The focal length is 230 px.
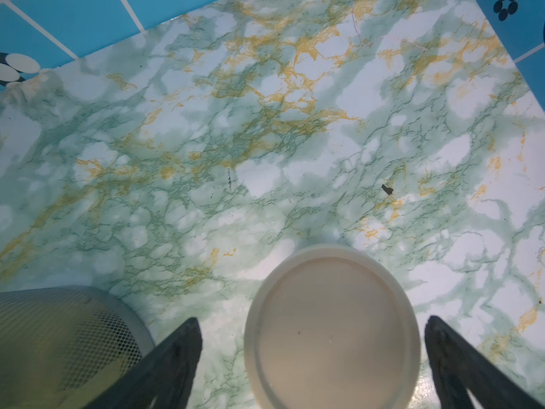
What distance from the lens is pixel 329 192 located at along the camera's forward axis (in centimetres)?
23.9

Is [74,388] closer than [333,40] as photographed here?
Yes

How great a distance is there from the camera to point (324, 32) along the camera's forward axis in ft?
0.882

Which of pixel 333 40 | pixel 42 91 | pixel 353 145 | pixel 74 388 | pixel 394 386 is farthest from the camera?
pixel 42 91

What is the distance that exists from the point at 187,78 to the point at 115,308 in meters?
0.242

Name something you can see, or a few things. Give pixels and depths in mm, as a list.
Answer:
- beige lid (333, 325): 104 mm

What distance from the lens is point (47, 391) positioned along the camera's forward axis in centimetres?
17.2

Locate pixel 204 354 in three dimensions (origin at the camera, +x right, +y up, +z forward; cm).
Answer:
(-6.4, -13.7, 23.8)

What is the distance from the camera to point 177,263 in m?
0.257

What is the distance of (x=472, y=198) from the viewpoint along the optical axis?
0.693 ft

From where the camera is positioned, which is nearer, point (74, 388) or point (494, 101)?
point (74, 388)

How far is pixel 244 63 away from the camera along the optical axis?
28.1 centimetres

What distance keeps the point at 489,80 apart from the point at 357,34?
16.1 cm

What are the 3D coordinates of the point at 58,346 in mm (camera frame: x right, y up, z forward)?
(-152, -95, 192)

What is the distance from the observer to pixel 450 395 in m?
0.070

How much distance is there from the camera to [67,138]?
0.995 ft

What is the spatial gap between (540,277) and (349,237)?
0.189 m

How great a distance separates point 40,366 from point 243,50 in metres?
0.316
